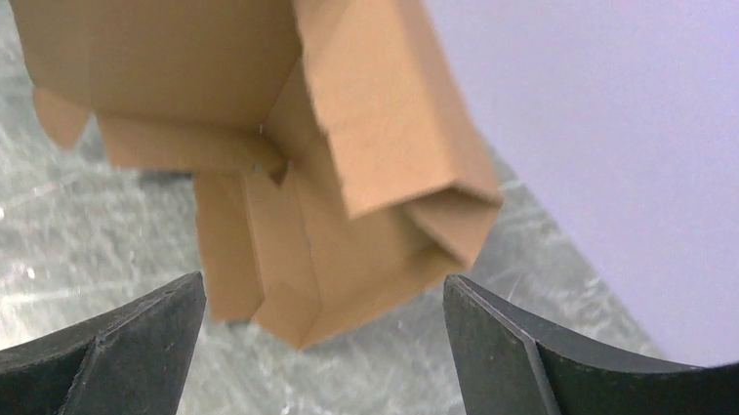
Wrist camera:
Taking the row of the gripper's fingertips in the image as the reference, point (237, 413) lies below it.
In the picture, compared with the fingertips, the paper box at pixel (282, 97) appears higher.
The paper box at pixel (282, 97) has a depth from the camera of 18.5in.
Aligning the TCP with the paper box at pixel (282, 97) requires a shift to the left.
